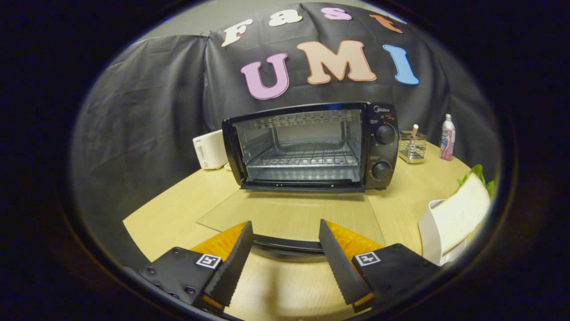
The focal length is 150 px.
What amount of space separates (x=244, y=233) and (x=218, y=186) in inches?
14.38

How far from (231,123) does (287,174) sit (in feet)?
0.612

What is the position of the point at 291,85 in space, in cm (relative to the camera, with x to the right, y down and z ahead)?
(1.2, -48.9, 66.2)

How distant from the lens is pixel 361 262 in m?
0.058

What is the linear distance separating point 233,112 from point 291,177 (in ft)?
2.440

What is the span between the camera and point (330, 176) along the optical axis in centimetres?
30.9

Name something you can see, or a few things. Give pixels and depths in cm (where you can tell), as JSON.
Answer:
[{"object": "white holder", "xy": [429, 236]}, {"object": "small bottle", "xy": [447, 137]}, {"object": "clear glass holder", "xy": [412, 146]}, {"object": "white toaster", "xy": [210, 149], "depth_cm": 54.8}, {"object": "dark door handle", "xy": [287, 243], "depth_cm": 15.0}, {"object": "sandwich", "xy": [461, 214]}]

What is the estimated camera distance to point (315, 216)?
247mm

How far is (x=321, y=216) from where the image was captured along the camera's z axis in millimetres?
242

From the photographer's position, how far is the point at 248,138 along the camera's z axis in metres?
0.342

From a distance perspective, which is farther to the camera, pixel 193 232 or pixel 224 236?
pixel 193 232

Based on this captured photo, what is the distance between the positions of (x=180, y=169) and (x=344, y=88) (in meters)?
1.033

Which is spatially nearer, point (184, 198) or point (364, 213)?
point (364, 213)

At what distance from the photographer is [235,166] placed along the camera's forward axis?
32.0 centimetres

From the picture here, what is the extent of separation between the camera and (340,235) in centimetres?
10.6

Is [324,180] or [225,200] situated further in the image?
[225,200]

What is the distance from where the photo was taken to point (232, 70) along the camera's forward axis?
27.17 inches

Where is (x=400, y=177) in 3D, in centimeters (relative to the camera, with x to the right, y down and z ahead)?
(30.4, 3.3, 31.2)
